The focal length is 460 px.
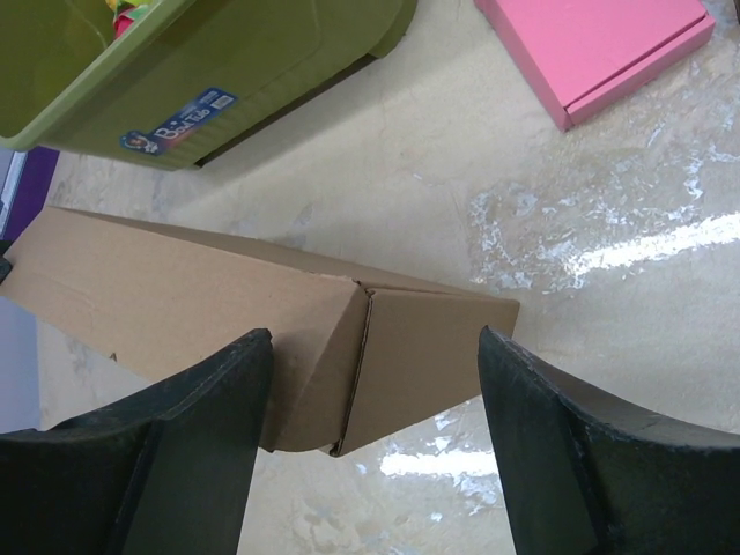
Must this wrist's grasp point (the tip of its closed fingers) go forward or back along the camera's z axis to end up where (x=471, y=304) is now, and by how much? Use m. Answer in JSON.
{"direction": "forward", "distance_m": 0.076}

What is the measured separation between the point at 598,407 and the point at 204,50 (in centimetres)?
32.7

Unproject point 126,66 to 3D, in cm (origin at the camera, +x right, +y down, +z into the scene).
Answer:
(-16.7, -14.4, 29.8)

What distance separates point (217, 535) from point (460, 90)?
0.324 meters

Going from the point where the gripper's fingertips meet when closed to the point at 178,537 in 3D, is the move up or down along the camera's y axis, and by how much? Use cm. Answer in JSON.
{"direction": "down", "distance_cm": 2.7}

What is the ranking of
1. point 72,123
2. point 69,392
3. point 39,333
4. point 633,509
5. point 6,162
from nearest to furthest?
point 633,509 < point 72,123 < point 69,392 < point 39,333 < point 6,162

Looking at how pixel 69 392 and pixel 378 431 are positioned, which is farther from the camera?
pixel 69 392

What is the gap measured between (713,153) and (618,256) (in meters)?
0.074

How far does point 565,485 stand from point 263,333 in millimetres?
93

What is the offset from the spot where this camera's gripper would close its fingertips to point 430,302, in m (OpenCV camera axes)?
(0.022, -0.011, 0.037)

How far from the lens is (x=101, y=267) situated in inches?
8.89

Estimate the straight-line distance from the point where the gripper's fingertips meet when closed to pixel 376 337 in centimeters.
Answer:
0.9

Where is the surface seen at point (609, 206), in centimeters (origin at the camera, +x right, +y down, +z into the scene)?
(14.2, -4.8, 27.8)

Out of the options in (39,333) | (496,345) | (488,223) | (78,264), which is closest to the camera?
(496,345)

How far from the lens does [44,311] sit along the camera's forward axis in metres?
0.234

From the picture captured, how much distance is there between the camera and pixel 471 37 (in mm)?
333

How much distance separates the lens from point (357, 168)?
382mm

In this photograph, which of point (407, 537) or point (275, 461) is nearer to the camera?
point (407, 537)

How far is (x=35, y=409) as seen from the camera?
2.243ft

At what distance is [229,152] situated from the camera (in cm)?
47.1

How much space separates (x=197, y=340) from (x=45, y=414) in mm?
674

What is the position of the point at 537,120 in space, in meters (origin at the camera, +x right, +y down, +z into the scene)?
(0.106, -0.110, 0.304)

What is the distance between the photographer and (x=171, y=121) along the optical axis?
0.379 meters

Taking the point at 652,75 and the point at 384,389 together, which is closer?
the point at 384,389

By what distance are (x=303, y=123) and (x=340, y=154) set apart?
5.7cm

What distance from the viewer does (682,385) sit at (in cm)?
25.2

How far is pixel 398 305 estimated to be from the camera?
0.165 m
